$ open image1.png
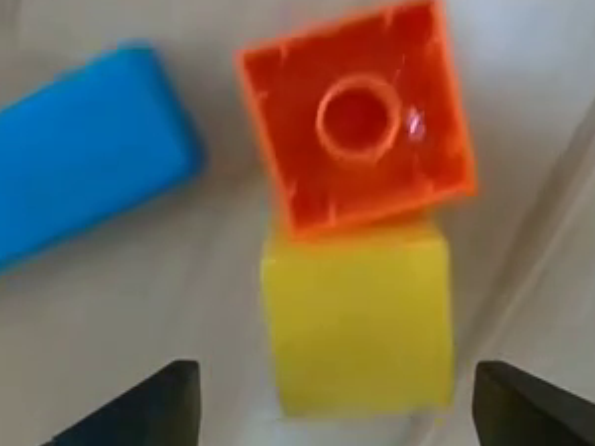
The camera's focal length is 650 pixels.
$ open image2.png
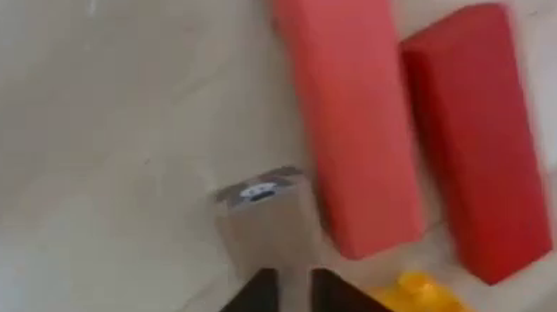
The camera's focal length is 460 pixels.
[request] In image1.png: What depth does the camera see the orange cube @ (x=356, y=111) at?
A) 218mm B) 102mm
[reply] B
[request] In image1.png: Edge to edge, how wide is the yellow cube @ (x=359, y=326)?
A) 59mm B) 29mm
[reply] B
